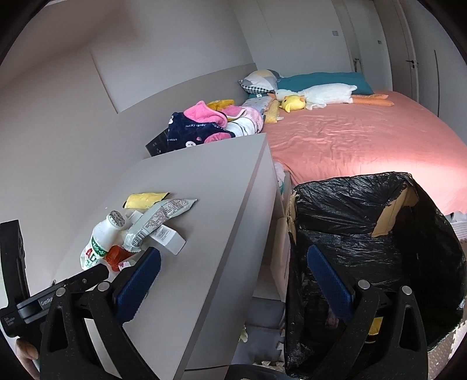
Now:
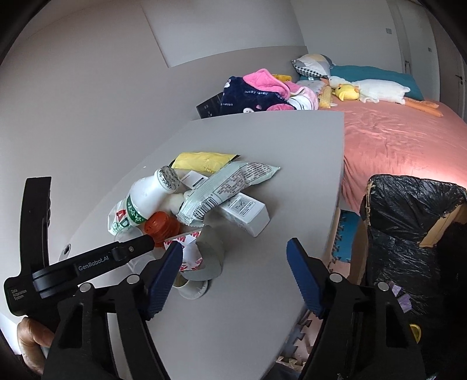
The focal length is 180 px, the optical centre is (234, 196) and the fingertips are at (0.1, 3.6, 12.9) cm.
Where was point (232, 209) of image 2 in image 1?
[157, 237]
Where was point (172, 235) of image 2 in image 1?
[124, 260]
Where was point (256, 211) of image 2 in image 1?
[170, 237]
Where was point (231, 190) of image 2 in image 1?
[155, 223]
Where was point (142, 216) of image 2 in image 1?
[104, 249]
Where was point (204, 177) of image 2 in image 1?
[142, 214]
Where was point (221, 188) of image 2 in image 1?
[148, 223]
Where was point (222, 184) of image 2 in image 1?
[148, 220]
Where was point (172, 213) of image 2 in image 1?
[121, 244]
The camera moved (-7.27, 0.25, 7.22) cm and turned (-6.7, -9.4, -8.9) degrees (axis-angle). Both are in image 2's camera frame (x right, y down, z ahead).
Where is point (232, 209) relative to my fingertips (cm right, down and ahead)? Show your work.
Match in image 1: (157, 237)
Lens distortion: too large to triangulate
Depth by eye ≈ 17.8 cm
Right of the camera = (x − centre x) × depth ÷ focal length = (232 − 234) × 17.8 ÷ 180 = -0.2 cm
Down from the camera = (y − centre y) × depth ÷ focal length = (209 − 196) × 17.8 ÷ 180 = 1.3 cm
Offset = (right, down, depth) − fingertips = (-0.2, 1.3, 17.8) − (0.1, 3.6, 12.9) = (-0.3, -2.3, 4.9) cm
Between the fingers? no
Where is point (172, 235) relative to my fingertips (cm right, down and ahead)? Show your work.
Match in image 1: (124, 260)
Lens distortion: too large to triangulate
Depth by eye ≈ 19.4 cm
Right of the camera ≈ -7.2 cm
Down from the camera ≈ 4.4 cm
Offset = (right, down, depth) − fingertips = (-7.2, 4.4, 19.4) − (0.1, 3.6, 12.9) = (-7.3, 0.8, 6.5) cm
Between the fingers? no
